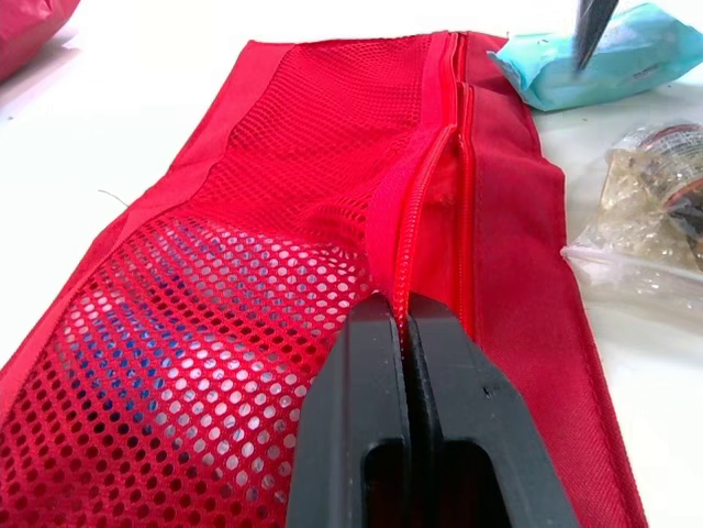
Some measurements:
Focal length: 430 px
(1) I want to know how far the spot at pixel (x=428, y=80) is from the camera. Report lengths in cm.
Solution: 21.0 cm
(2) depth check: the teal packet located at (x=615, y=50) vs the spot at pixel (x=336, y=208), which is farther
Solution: the teal packet located at (x=615, y=50)
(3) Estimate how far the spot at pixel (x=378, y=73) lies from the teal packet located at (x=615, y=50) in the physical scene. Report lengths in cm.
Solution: 11.8 cm
